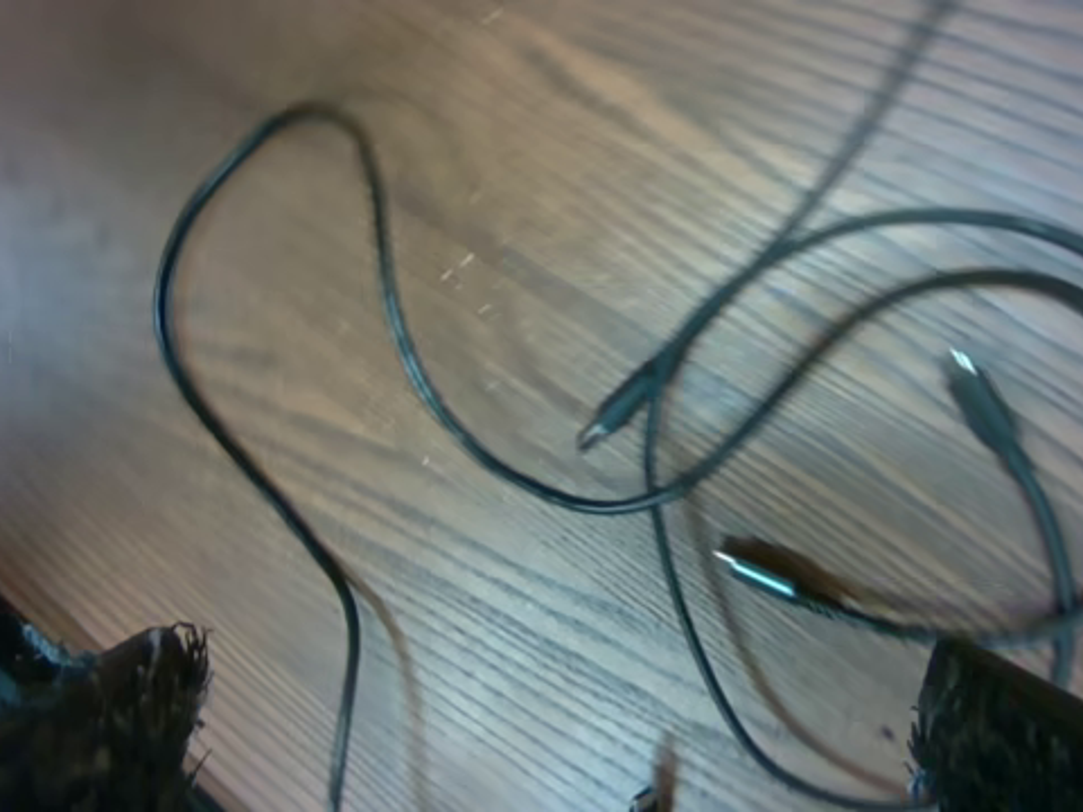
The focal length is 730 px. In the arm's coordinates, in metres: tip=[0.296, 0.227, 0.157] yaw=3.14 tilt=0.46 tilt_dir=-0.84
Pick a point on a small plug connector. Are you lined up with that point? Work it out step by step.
Small plug connector: at (628, 398)
Going straight down, the gripper lands at: (723, 462)
Gap right in the picture ≈ -0.031 m
Gap up in the picture ≈ 0.022 m
Picture right, in the arm's axes = (cos(yaw), sin(yaw)) = (cos(3.14), sin(3.14)) = (-1.000, 0.002)
Picture up, in the arm's axes = (-sin(yaw), cos(yaw)) = (-0.002, -1.000)
Move = gap right × picture right + gap up × picture up = -0.031 × (-1.000, 0.002) + 0.022 × (-0.002, -1.000) = (0.031, -0.022) m
New position = tip + move = (0.296, 0.227) + (0.031, -0.022) = (0.327, 0.205) m
Distance to move = √(0.031² + (-0.022)²) = 0.038 m
Lined up (within 0.02 m)? 0.038 ≥ 0.02, so no
